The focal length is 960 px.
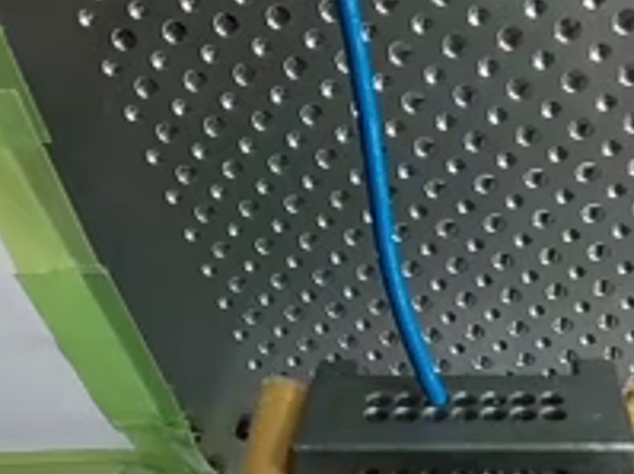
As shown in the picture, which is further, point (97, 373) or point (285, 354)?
point (97, 373)

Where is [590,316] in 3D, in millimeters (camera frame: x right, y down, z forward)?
(119, 35, 405)

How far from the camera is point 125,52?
1.215 ft

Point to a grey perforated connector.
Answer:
(463, 443)

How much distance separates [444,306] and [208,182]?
113 millimetres

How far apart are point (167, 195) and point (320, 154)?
0.07 metres

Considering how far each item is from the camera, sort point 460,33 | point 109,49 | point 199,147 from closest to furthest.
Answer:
point 460,33 → point 109,49 → point 199,147

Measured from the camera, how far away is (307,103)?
36.7cm

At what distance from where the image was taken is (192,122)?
38.4cm

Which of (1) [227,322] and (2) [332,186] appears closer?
(2) [332,186]

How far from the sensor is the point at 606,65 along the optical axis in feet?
1.08

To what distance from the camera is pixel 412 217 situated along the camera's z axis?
391mm

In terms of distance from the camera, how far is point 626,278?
1.272ft

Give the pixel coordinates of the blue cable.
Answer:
(367, 119)

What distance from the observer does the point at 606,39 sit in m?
0.33

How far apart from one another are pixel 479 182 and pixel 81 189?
0.17 metres

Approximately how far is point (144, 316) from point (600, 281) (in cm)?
21.0

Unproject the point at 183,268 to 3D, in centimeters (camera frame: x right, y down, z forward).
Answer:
(-5.8, 1.4, 43.5)

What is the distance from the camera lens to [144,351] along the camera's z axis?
476 millimetres
